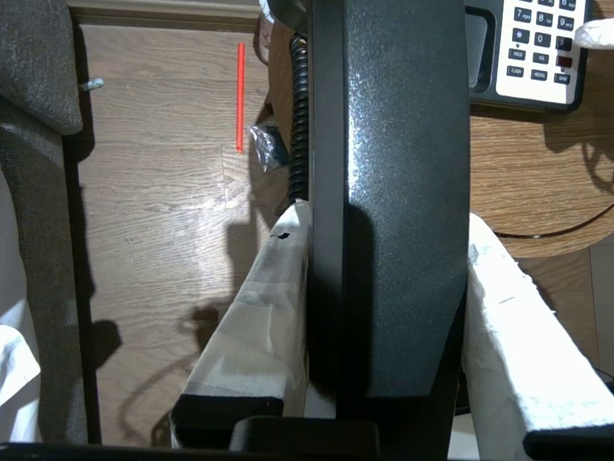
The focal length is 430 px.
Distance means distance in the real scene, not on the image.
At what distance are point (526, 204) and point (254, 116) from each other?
67.9 centimetres

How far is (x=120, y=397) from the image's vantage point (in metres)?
0.832

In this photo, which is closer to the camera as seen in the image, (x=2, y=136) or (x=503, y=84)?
(x=503, y=84)

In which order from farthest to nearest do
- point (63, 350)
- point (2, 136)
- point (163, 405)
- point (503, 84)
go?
point (163, 405), point (63, 350), point (2, 136), point (503, 84)

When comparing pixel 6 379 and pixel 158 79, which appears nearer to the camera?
pixel 6 379

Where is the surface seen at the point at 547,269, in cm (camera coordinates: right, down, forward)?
(61.2, 10.0, 104.3)

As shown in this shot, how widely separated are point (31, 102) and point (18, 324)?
27.0 cm

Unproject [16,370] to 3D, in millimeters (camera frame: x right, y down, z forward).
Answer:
(-228, 111, 353)

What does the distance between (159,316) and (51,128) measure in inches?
15.06

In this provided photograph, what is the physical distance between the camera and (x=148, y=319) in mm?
852

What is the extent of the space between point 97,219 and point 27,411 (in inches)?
16.97

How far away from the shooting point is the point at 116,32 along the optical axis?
34.72 inches

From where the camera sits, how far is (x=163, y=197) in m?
0.873

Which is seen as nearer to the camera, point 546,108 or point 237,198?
point 546,108

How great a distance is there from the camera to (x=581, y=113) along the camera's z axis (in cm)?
37.5

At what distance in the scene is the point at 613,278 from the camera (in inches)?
38.40

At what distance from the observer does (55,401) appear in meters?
0.604

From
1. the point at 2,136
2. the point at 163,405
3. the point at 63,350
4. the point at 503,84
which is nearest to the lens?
the point at 503,84

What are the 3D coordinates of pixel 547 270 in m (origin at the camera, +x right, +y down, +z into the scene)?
(0.612, 0.101, 1.042)

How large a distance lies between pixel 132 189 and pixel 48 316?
329 mm

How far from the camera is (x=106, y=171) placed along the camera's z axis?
0.855 meters

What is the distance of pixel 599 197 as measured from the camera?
367mm

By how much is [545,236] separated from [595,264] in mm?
857
